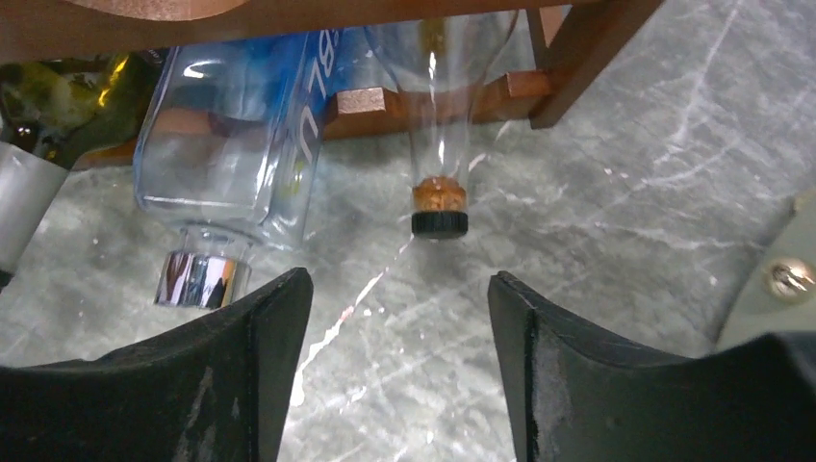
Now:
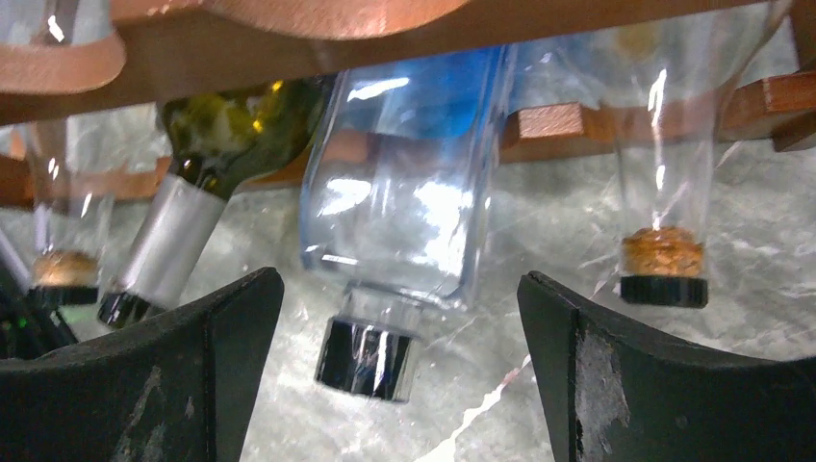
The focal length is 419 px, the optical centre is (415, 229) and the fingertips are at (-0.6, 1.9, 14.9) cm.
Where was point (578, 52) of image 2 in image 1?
[389, 47]
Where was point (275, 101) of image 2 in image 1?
[117, 79]
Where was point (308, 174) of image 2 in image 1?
[141, 136]
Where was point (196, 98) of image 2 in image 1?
[29, 70]
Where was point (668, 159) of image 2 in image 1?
[440, 127]
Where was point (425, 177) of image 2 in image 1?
[243, 142]
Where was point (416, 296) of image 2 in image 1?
[239, 231]
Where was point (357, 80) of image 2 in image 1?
[185, 59]
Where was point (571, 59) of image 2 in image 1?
[384, 52]
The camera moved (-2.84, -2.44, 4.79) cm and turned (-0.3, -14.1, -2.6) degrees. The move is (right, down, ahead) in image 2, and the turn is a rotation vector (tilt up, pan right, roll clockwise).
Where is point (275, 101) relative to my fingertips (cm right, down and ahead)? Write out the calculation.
In image 1: (117, 79)
Lens distortion: small, but the point shifts too little to triangulate reliably
Estimated depth ≈ 18.9 cm
Right of the camera = (x − centre x) × depth ÷ focal length = (275 − 415) × 18.9 ÷ 419 = -6.3 cm
Down from the camera = (y − centre y) × depth ÷ focal length = (101 − 229) × 18.9 ÷ 419 = -5.8 cm
From the fingertips = (right, down, depth) − fingertips = (-6.3, -5.8, 18.9) − (-0.6, 1.9, 14.9) = (-5.7, -7.7, 4.0) cm
Between the fingers? no
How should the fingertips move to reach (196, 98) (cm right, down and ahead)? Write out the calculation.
In image 1: (29, 70)
Lens distortion: small
With the camera's turn undone = (29, 70) rotated by (0.3, 14.1, 2.6) degrees = (192, 81)
Parallax in y = 81 − 98 = -17 px
Pixels from centre = 81 − 229 = -148 px
Depth = (focal length × move down − pixels from centre × move ahead) ÷ parallax = (419 × (-2.44) − (-148) × 4.79) ÷ (-17) = (-1022.36 − (-708.92)) ÷ (-17) = -313.44 ÷ (-17) = 18.4 cm
Right of the camera ≈ -9.8 cm
Down from the camera ≈ -5.8 cm
From the fingertips = (right, down, depth) − fingertips = (-9.8, -5.8, 18.4) − (-0.6, 1.9, 14.9) = (-9.2, -7.7, 3.5) cm
Between the fingers? no
